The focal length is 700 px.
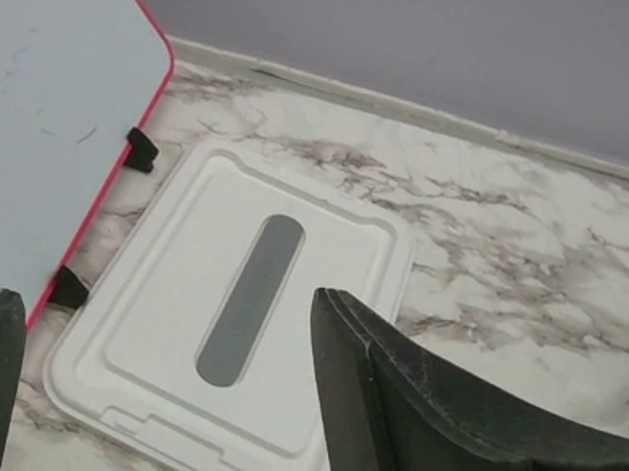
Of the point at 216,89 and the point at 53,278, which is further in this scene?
the point at 216,89

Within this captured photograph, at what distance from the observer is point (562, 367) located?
599mm

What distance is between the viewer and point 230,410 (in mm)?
468

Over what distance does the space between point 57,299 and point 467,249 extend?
361 mm

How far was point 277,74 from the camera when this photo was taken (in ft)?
2.390

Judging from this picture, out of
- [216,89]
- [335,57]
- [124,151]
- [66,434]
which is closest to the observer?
[66,434]

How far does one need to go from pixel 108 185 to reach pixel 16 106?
0.327ft

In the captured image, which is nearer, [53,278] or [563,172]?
[53,278]

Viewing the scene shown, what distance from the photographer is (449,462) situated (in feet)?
0.248

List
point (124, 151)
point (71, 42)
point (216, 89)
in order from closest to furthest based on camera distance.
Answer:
point (71, 42) < point (124, 151) < point (216, 89)

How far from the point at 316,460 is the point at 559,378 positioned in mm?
228

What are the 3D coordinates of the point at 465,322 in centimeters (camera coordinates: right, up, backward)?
(12.0, -7.1, -59.6)

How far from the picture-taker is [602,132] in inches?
30.71

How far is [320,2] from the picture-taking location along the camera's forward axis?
2.248 feet

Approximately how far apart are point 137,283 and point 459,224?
1.019ft

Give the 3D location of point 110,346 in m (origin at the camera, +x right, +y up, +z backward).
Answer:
(-0.142, -0.077, -0.469)

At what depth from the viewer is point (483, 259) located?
0.648 meters

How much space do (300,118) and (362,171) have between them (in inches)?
3.29

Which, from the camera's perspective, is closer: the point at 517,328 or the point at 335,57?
the point at 517,328

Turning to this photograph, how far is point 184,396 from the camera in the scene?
464mm

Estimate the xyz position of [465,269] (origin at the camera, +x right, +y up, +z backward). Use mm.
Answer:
(128, -29, -634)

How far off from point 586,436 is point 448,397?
17mm

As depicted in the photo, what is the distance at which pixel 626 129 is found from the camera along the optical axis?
2.542 ft
